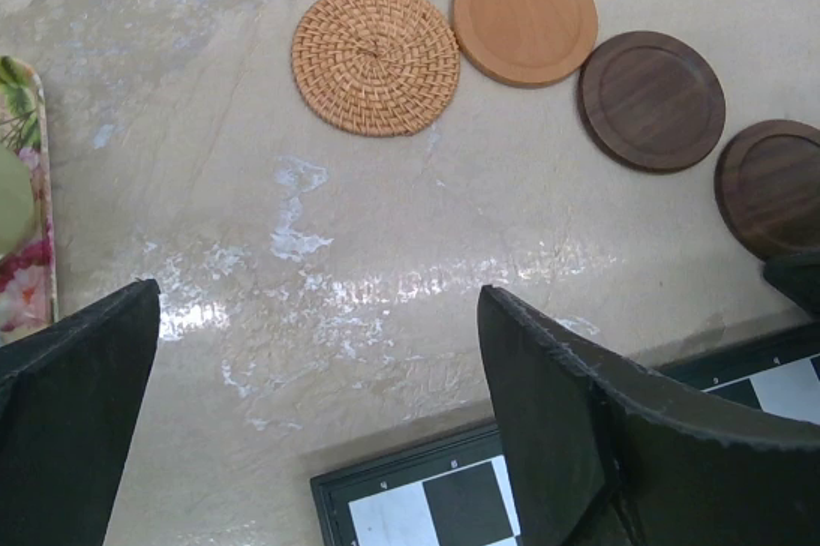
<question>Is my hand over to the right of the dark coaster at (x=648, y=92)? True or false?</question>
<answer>False.</answer>
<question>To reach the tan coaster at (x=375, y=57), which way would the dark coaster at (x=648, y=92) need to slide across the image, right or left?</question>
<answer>left</answer>
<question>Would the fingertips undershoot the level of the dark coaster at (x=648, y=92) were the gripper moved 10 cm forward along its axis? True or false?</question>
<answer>True.</answer>
